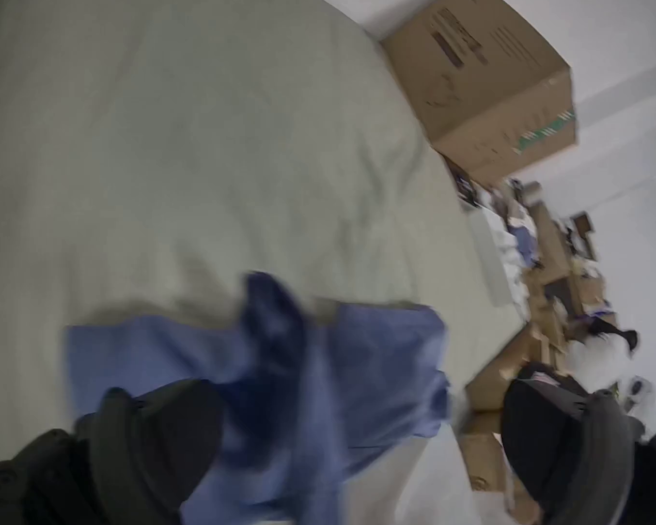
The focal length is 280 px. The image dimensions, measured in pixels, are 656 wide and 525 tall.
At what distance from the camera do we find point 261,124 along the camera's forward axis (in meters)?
0.312

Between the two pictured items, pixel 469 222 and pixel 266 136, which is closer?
pixel 266 136

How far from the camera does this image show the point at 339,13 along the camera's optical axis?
0.712m

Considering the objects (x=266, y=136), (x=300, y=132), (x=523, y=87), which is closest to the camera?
(x=266, y=136)

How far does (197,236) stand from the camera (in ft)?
0.739

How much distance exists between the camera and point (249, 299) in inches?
9.21

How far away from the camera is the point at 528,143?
0.748 m

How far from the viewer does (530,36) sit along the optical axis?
458 millimetres

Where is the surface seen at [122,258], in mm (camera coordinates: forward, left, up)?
(178, 160, 1)

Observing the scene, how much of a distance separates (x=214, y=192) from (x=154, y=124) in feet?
0.324

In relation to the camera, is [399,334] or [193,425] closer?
[193,425]

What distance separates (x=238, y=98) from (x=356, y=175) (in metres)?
0.205

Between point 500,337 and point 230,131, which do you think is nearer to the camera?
point 230,131

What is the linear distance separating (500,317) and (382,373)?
57.7 cm

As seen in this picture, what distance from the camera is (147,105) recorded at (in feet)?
0.707

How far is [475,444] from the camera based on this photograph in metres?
1.076

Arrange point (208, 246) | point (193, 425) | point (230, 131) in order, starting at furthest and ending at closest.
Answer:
point (230, 131) > point (208, 246) > point (193, 425)

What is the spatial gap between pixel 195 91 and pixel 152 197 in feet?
0.495

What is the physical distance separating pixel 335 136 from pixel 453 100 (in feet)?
1.770

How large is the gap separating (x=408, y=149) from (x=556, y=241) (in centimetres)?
143.7

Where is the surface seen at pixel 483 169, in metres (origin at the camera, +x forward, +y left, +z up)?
(0.915, -0.597, 0.363)

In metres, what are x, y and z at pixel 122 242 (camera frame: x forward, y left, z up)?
(0.181, 0.163, 0.014)

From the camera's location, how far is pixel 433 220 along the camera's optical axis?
1.794 feet
